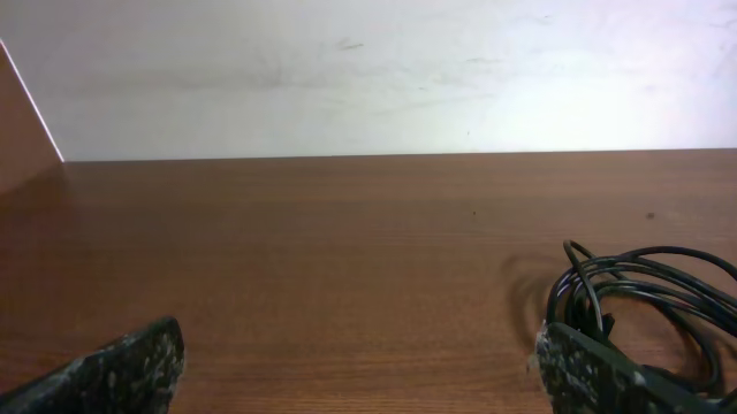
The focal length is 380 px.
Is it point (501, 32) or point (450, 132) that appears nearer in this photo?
point (501, 32)

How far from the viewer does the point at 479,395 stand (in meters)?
0.256

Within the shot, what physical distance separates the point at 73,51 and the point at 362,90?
0.441 m

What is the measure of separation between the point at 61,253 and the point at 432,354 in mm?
421

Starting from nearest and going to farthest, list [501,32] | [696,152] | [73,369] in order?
1. [73,369]
2. [501,32]
3. [696,152]

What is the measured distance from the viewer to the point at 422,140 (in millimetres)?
613

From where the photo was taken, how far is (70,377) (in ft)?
0.204

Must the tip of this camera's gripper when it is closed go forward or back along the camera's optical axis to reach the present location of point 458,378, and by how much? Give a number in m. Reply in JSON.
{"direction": "forward", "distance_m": 0.171}

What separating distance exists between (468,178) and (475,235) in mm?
140

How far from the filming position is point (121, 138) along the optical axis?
63.0 cm

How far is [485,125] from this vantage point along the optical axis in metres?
0.596

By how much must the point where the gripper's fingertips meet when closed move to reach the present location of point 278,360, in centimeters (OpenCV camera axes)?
(-6.9, 8.4, 19.0)

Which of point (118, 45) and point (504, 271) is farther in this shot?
point (118, 45)

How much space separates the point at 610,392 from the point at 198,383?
0.914 feet

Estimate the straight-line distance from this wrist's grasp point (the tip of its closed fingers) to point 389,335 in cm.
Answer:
22.0

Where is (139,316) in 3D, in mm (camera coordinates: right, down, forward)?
(-204, 97, 330)

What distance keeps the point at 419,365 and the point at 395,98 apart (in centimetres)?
41.6

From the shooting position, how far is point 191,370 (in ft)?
0.920

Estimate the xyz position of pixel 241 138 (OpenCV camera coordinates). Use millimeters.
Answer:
(-214, -116, 623)

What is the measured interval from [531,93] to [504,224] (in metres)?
0.253

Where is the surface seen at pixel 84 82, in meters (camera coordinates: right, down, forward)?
(-0.449, -0.198, 0.583)

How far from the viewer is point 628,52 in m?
0.533

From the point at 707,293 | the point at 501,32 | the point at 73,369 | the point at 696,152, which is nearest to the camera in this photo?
the point at 73,369

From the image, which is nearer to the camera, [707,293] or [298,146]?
[707,293]

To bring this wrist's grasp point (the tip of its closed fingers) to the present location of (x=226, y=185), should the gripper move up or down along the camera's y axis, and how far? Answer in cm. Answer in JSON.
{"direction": "up", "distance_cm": 6.6}

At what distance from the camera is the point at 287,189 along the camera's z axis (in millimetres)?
529

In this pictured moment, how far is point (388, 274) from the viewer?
36.8 cm
